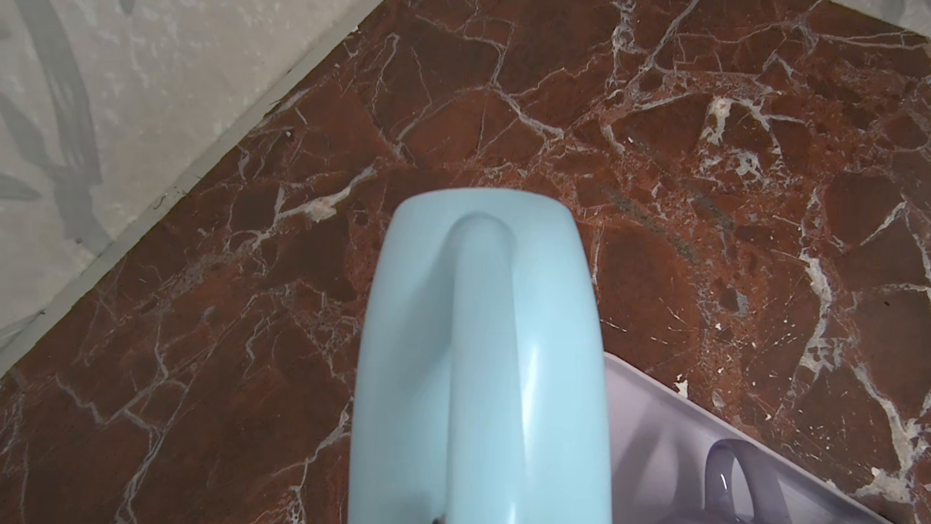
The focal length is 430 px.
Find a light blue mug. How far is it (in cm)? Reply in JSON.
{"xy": [479, 402], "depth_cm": 7.4}
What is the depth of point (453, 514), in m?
0.07
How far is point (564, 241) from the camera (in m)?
0.12
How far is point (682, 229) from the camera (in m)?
0.33
